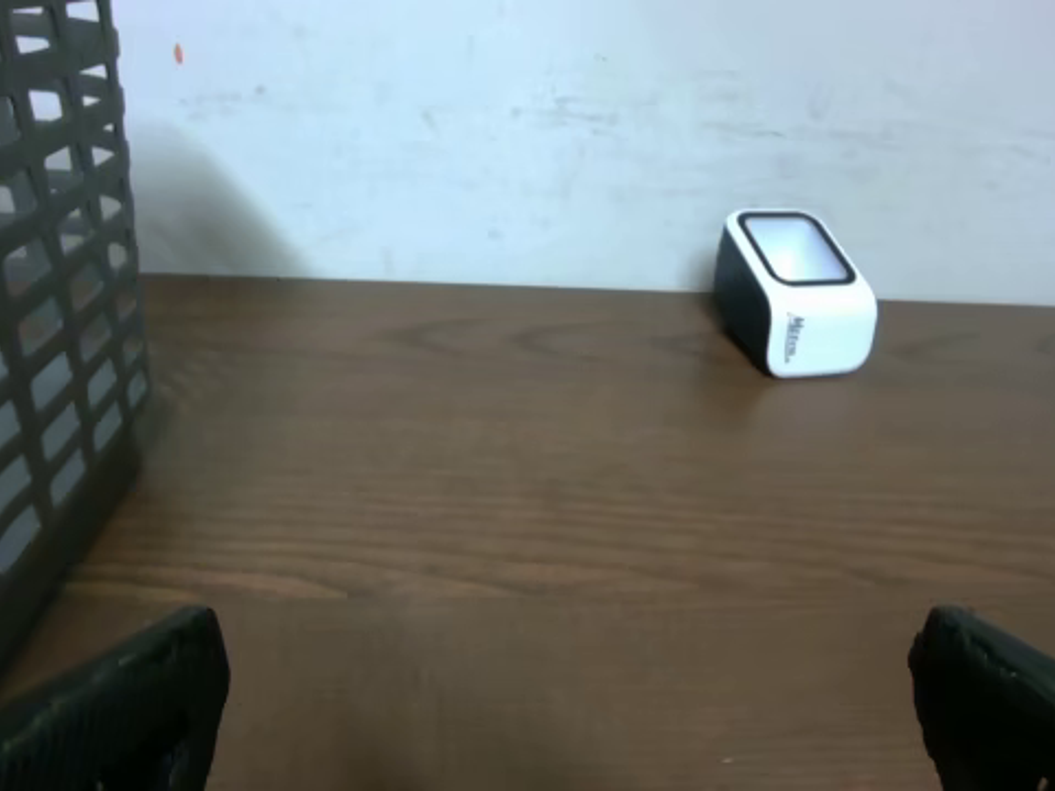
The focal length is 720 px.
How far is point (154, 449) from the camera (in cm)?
39.0
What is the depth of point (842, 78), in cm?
54.6
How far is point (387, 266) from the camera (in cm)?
59.5
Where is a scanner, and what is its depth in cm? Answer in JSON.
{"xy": [798, 293], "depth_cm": 48.6}
